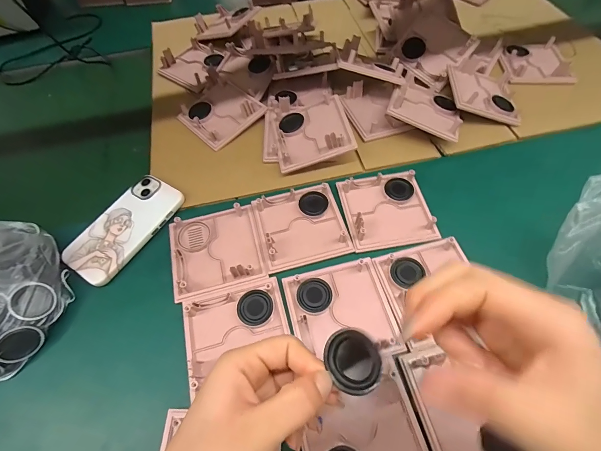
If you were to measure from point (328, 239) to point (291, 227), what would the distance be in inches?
1.94

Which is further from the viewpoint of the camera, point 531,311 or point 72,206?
point 72,206

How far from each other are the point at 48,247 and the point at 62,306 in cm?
7.1

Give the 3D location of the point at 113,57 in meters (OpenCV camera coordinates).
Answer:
(-0.370, -0.333, 0.616)

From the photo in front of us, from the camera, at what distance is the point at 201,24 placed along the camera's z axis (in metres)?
0.619

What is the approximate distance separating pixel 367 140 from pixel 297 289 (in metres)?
0.252

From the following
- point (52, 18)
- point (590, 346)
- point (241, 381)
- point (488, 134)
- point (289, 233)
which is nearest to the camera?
point (590, 346)

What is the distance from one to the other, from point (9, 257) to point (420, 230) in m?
0.464

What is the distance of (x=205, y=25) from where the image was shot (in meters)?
0.625

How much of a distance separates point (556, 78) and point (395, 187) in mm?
376

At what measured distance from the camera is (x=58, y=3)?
78.8 centimetres

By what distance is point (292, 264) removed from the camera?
0.371m

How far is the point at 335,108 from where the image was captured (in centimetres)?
46.2

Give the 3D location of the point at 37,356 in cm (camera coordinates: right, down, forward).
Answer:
(-27.9, 13.9, 33.0)

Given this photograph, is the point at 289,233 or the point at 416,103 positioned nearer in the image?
the point at 289,233

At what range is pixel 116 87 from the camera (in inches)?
25.19

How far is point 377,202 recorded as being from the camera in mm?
410

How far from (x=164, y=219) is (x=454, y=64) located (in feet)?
1.696

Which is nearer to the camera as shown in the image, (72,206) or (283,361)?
(283,361)

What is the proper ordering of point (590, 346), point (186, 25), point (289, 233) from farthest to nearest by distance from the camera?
1. point (186, 25)
2. point (289, 233)
3. point (590, 346)

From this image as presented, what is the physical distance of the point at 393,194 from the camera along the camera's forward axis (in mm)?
411

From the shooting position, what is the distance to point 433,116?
1.491 ft

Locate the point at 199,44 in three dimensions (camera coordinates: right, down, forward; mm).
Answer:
(-195, -348, 598)
